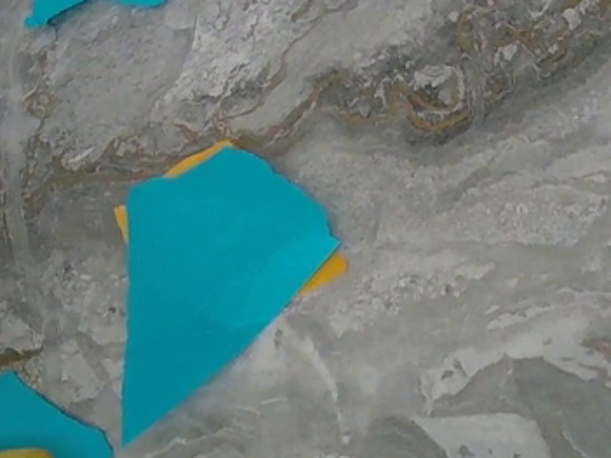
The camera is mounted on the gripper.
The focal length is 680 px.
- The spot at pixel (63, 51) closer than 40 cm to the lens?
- yes
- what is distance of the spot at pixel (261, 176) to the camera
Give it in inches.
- 8.1 in
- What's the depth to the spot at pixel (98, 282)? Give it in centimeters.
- 22.3 cm
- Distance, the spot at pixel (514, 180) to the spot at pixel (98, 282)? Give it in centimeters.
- 13.2 cm
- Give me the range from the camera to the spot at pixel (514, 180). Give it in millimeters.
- 182 mm
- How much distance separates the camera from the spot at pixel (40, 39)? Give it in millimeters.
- 253 mm
